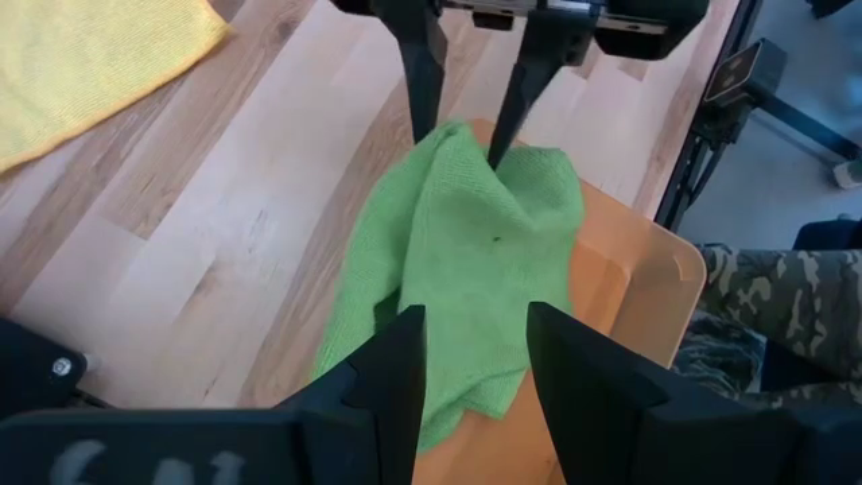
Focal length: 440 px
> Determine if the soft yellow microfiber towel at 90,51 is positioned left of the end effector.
yes
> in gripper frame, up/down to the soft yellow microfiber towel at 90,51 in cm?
up: 8.1 cm
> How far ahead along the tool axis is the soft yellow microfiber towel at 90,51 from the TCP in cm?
23.6 cm
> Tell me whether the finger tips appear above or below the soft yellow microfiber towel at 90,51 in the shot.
below
